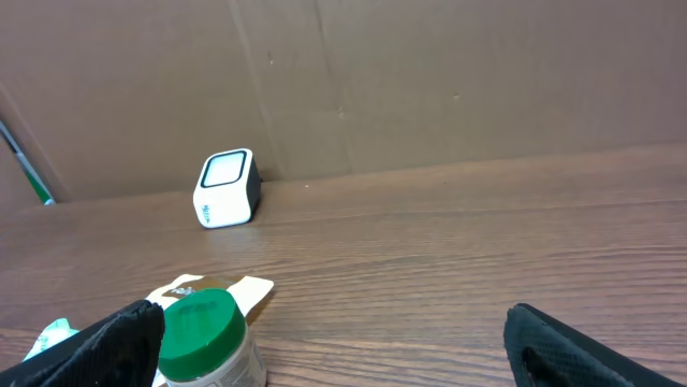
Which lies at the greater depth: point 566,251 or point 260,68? point 260,68
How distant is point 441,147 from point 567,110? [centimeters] 19.6
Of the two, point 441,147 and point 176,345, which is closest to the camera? point 176,345
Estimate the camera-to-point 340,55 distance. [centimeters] 57.3
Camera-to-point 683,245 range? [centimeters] 33.8
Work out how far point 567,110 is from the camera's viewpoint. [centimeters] 53.7
